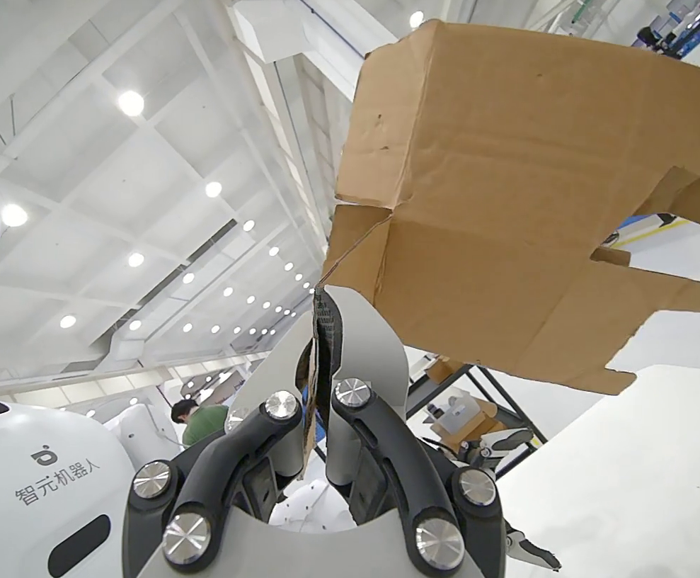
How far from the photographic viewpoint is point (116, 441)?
1.152ft

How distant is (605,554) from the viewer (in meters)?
0.386

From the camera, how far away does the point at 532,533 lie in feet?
1.598

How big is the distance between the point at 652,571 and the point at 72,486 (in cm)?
59.0

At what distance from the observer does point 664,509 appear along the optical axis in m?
0.385

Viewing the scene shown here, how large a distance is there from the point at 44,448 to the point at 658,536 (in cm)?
65.2

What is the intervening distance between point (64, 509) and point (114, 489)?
5.4 cm

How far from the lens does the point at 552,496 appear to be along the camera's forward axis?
525 millimetres

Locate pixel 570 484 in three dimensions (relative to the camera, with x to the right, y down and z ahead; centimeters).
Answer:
(34.4, 31.0, 52.2)

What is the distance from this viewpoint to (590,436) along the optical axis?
58.7 centimetres

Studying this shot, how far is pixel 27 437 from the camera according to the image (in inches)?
10.30

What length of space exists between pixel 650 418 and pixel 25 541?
0.779 meters

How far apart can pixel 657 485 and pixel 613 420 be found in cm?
17.2

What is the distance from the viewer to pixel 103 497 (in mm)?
275

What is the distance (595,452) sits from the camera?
0.546 m

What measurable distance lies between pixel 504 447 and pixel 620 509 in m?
0.208

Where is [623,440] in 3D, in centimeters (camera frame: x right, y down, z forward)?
(42.8, 23.9, 52.6)

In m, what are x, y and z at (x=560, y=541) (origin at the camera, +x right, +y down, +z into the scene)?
(0.289, 0.348, 0.445)
